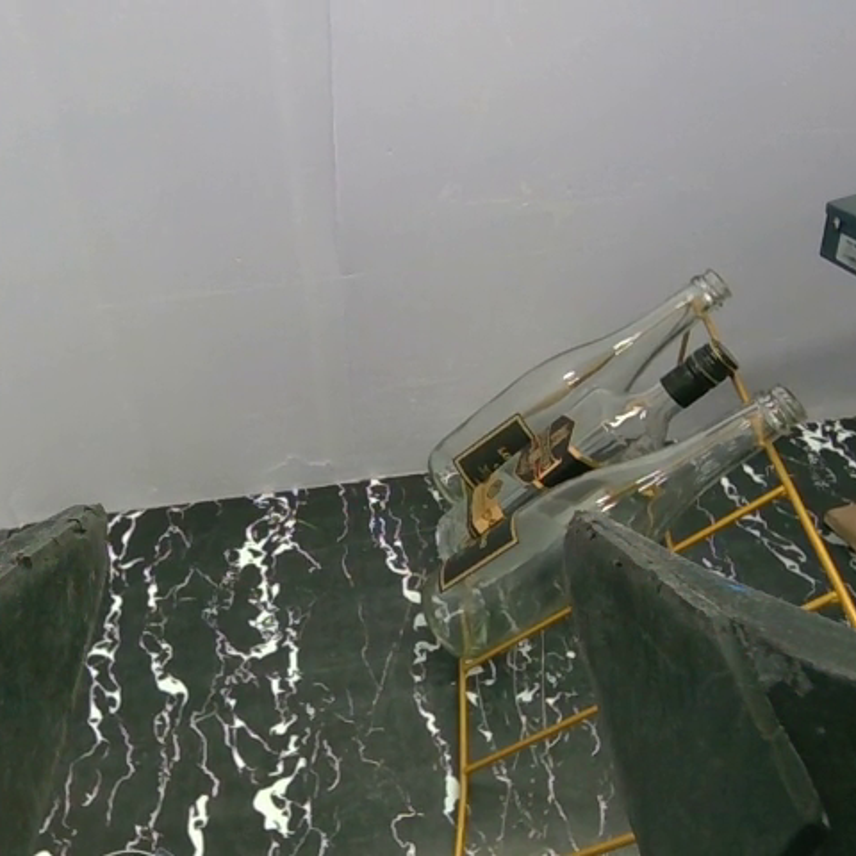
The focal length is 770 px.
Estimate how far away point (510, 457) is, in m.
0.681
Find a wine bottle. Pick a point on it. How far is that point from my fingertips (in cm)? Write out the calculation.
Where the fingertips would meet: pixel (332, 528), depth ≈ 14.9 cm
Wine bottle: pixel (612, 427), depth ≈ 57.2 cm
Forward = object depth − fingertip depth = 57.2 − 14.9 = 42.3 cm
Right of the fingertips ≈ 20.2 cm
Down from the fingertips ≈ -2.4 cm
Straight-line distance = √(forward² + right² + down²) = √(42.3² + 20.2² + (-2.4)²) = 46.9 cm
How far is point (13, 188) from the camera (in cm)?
63.2
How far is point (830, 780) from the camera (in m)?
0.071
